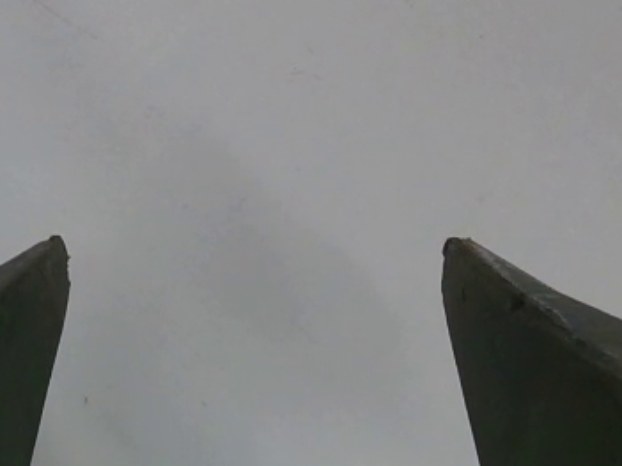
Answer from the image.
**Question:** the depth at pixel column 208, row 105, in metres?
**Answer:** 0.344 metres.

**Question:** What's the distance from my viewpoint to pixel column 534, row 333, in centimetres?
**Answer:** 10.3 centimetres.

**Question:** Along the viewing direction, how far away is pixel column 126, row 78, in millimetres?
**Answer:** 347 millimetres.

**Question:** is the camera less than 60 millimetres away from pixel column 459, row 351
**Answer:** No.

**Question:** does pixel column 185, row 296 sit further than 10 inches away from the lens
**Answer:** Yes.

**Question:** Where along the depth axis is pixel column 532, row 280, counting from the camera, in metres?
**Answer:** 0.117 metres.

